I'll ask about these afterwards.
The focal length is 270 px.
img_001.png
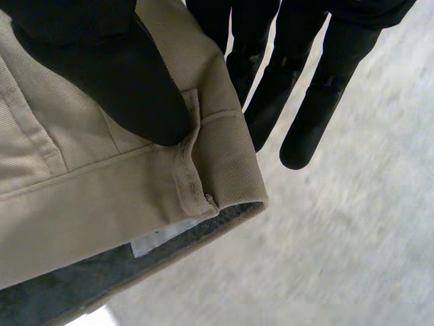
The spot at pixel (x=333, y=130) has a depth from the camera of 64.6 centimeters.
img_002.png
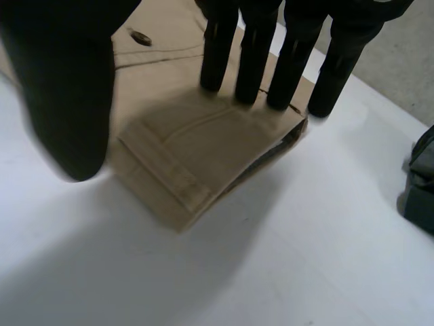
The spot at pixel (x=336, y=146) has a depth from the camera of 28.9 centimeters.
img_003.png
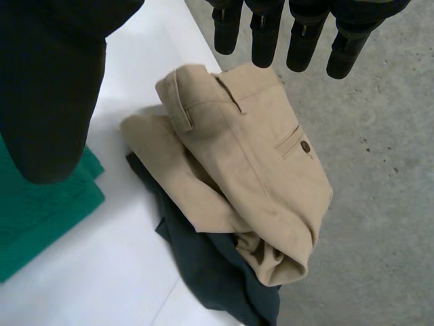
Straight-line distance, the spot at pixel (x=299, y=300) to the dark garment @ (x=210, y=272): 68.5 centimeters.
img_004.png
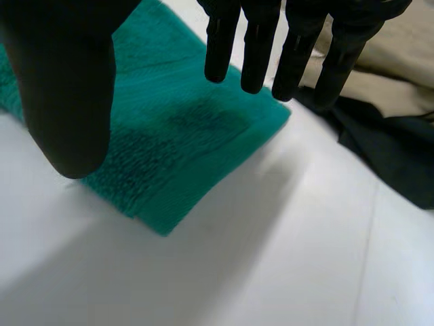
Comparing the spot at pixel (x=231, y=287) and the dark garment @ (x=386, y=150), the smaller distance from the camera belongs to the spot at pixel (x=231, y=287).
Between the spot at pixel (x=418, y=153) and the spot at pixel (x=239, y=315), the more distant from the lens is the spot at pixel (x=418, y=153).
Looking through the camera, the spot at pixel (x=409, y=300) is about 16.9 centimeters away.
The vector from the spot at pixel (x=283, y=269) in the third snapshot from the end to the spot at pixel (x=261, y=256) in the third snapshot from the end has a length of 1.5 centimeters.
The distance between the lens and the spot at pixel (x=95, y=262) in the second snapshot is 11.5 centimeters.
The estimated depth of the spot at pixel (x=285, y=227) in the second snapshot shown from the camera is 17.6 centimeters.
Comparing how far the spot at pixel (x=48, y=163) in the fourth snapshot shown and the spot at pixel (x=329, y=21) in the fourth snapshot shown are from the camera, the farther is the spot at pixel (x=329, y=21) in the fourth snapshot shown.
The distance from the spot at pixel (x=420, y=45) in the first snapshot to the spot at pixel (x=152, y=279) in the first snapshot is 87.6 centimeters.
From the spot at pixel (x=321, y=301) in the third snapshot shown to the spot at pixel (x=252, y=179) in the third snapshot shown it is 73.4 centimeters.
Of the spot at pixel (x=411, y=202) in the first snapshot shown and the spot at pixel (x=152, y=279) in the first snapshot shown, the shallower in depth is the spot at pixel (x=411, y=202) in the first snapshot shown.
